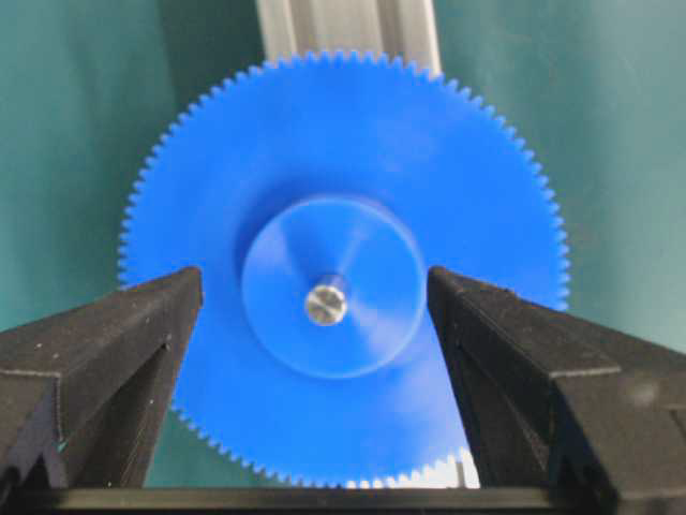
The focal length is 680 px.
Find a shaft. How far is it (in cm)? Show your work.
Location: (324, 304)
Edges: (326, 276), (326, 325)
Span in pixels = 325 − 276 = 49 px
Physical span ≈ 1.5 cm
Distance from the camera = focal length × physical span / span in pixels = 680 × 1.5 / 49 = 20.8 cm
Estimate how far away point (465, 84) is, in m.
0.254
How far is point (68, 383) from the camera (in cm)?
9.8
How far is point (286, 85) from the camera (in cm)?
21.1
